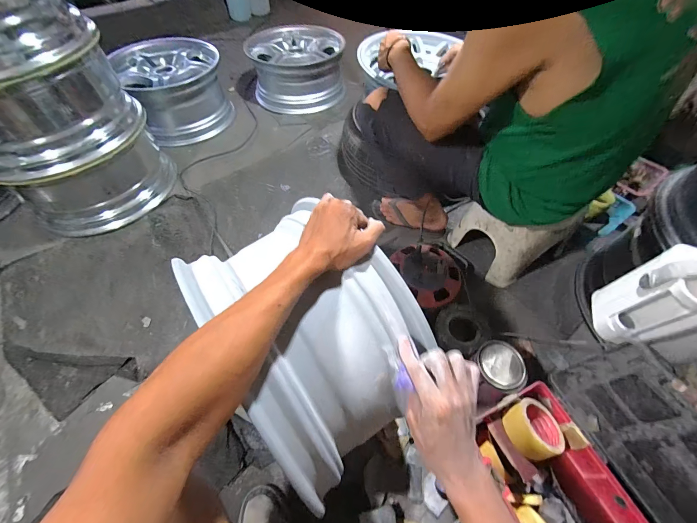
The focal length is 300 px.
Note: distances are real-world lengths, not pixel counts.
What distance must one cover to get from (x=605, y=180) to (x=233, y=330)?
72.4cm

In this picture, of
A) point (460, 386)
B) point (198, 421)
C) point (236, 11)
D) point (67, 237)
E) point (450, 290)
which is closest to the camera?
point (198, 421)

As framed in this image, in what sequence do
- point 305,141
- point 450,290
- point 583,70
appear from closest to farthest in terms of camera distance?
point 583,70
point 450,290
point 305,141

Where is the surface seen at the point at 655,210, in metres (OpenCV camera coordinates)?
(0.692, -0.115, 0.683)

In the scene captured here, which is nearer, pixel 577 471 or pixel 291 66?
pixel 577 471

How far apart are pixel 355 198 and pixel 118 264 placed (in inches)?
30.98

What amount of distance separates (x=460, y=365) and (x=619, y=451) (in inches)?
16.69

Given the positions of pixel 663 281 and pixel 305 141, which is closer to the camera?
pixel 663 281

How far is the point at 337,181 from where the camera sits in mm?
1128

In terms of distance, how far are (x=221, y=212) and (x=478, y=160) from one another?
0.81 m

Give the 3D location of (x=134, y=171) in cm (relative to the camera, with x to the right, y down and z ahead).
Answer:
(-70.5, -29.6, 99.8)

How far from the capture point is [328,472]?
387 mm

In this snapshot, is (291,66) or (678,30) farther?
(291,66)

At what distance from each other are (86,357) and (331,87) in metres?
1.35

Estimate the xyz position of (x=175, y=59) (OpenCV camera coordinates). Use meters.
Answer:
(-0.722, -0.846, 1.264)

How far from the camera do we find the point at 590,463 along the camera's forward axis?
0.54 meters

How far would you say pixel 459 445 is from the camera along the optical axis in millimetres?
336

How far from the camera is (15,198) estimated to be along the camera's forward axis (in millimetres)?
1021

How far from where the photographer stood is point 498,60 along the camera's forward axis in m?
0.46

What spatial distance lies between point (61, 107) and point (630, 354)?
1.37 metres

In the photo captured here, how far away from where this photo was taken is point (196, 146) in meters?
1.28

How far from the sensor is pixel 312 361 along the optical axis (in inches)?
14.53

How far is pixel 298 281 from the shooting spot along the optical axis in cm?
34.4
